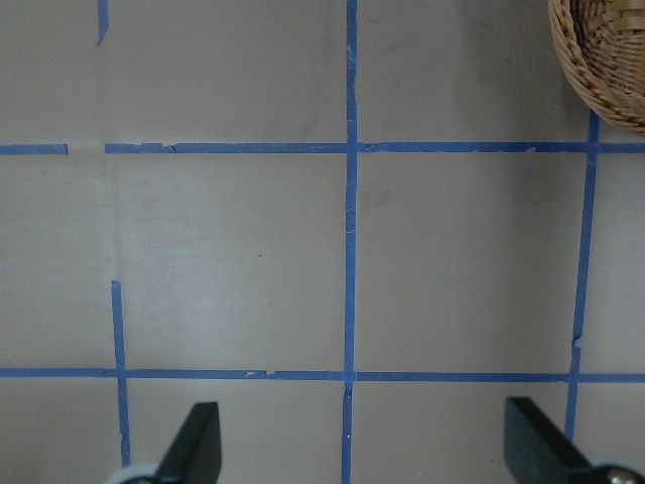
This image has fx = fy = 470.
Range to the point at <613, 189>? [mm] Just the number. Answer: 463
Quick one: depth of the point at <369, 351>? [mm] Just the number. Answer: 494
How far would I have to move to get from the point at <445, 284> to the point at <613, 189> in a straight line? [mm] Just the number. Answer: 189
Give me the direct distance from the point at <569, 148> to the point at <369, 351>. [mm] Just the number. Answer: 285
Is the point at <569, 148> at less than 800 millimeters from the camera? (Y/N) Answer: Y.
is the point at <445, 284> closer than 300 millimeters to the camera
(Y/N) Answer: N.
